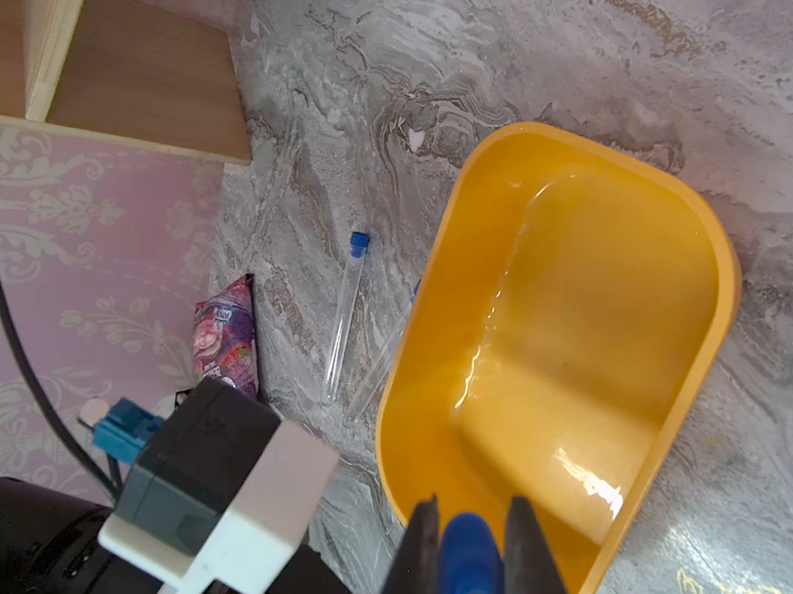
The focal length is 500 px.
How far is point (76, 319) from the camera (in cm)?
64.5
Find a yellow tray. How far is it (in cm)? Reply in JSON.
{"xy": [581, 287], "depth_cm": 31.0}
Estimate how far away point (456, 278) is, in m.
0.323
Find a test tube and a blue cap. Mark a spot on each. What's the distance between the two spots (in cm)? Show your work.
Test tube: at (357, 238), depth: about 45.4 cm
Blue cap: at (472, 566), depth: about 8.5 cm
Offset across the image: about 11.3 cm
Depth offset = 45.4 - 8.5 = 36.9 cm
Total distance = sqrt(offset across the image^2 + depth offset^2) = sqrt(11.3^2 + 36.9^2) = 38.6 cm
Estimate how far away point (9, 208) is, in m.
0.574
